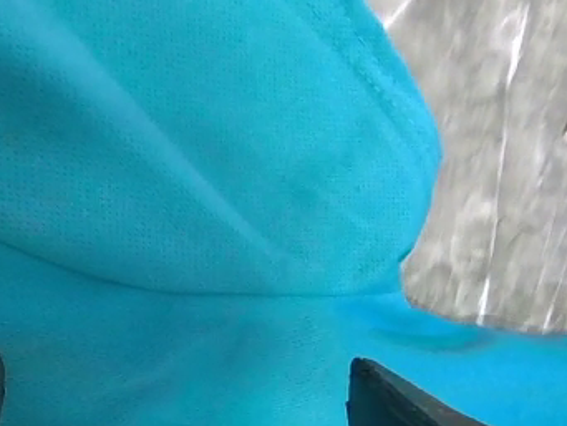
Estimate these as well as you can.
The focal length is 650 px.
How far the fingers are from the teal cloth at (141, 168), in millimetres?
50 millimetres away.
